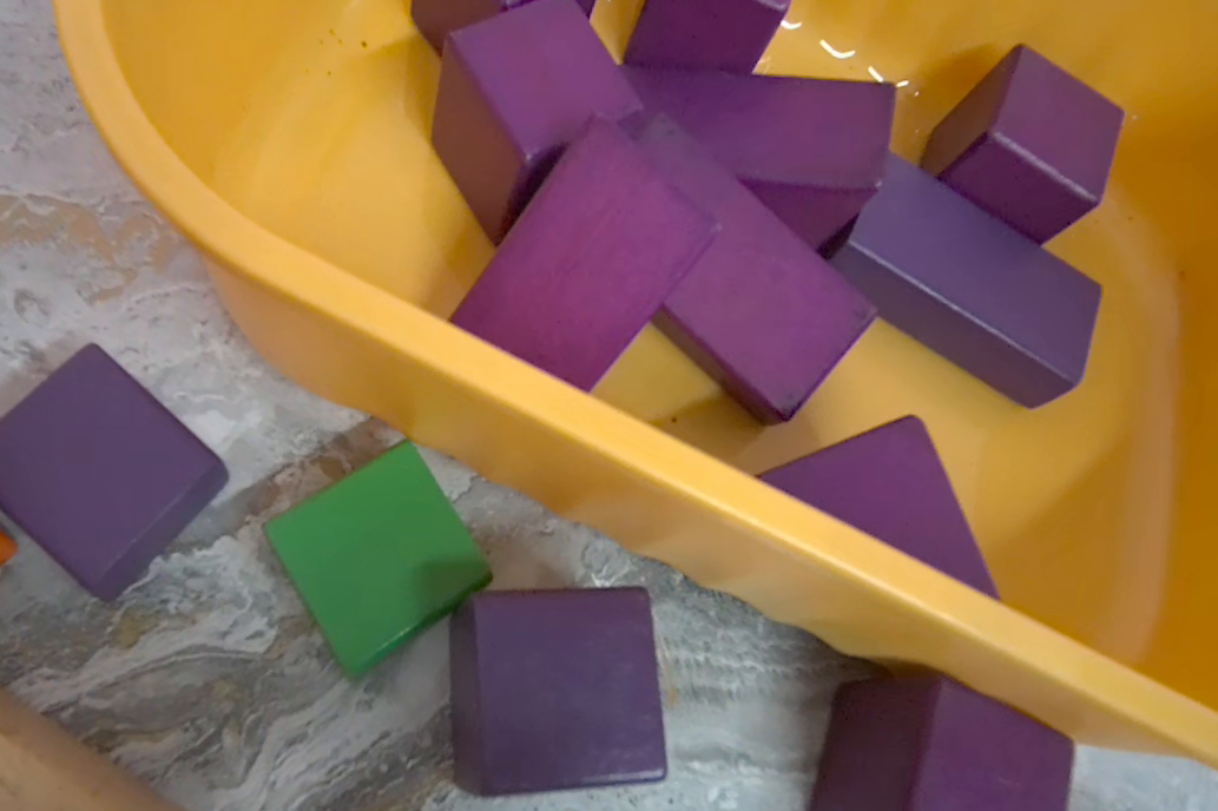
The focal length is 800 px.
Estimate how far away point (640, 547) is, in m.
0.145
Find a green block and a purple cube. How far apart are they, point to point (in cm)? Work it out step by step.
Green block: at (381, 554), depth ≈ 14.0 cm
Purple cube: at (90, 466), depth ≈ 13.4 cm
Gap across the image ≈ 5.0 cm
Depth gap = 14.0 − 13.4 = 0.6 cm
Distance = √(gap across the image² + depth gap²) = √(5.0² + 0.6²) = 5.0 cm
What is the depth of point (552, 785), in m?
0.121
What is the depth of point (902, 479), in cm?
14.4
